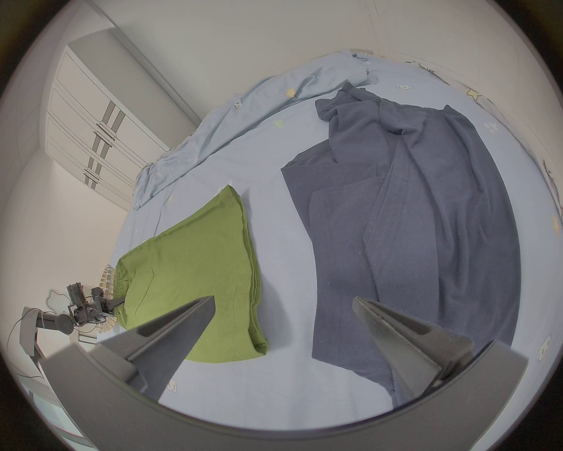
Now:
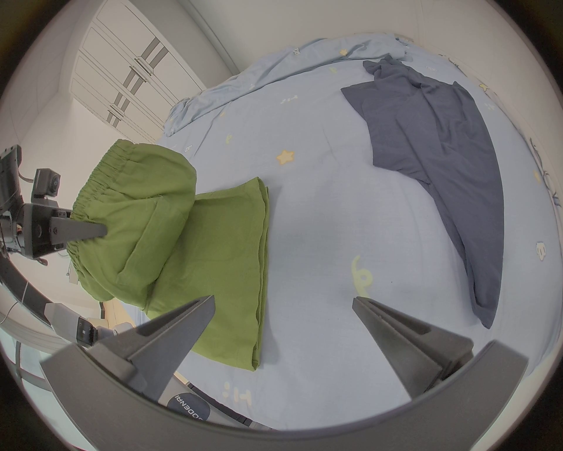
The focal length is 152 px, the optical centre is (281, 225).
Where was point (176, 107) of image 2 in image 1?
[141, 174]
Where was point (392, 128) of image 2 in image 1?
[354, 268]
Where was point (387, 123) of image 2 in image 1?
[347, 253]
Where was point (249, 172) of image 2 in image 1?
hidden
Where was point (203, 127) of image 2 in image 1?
[156, 214]
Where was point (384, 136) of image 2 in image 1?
[339, 292]
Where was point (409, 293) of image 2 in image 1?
out of view
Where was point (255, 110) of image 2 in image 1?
[193, 203]
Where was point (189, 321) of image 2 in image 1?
on the gripper
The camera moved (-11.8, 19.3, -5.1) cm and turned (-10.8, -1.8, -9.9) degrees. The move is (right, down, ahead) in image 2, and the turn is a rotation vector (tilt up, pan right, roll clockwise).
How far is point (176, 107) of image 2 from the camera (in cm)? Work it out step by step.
In image 1: (141, 174)
Lens distortion: too large to triangulate
Estimated depth ≈ 79.3 cm
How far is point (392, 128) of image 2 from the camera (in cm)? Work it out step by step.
In image 1: (354, 268)
Lens distortion: too large to triangulate
Estimated depth ≈ 19.4 cm
